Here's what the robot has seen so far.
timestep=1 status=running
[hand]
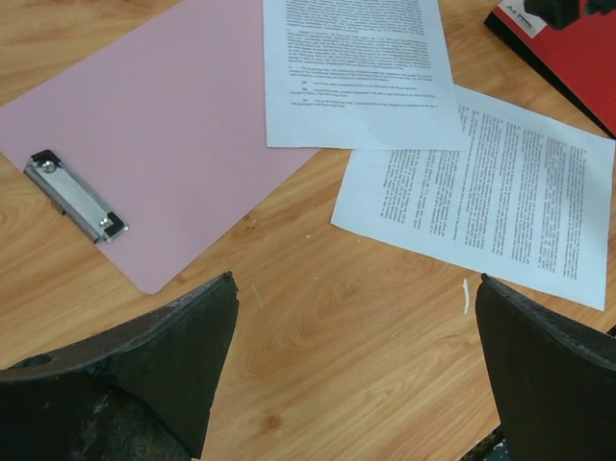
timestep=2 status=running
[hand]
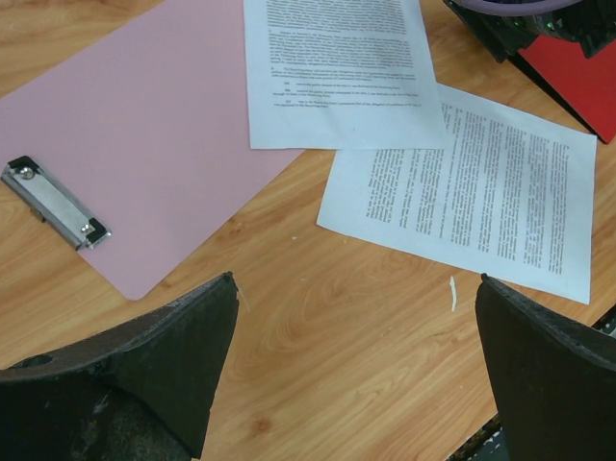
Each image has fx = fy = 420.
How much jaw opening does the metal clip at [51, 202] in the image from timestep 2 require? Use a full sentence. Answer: The metal clip at [51, 202] in the image from timestep 2 has a width of 3.1 cm.
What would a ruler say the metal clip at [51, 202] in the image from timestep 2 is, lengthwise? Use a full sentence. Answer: Measured along its longest side, the metal clip at [51, 202] in the image from timestep 2 is about 10.0 cm.
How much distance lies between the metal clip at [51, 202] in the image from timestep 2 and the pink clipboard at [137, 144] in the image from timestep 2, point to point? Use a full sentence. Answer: The estimated distance from the pink clipboard at [137, 144] in the image from timestep 2 to the metal clip at [51, 202] in the image from timestep 2 is 8.5 cm.
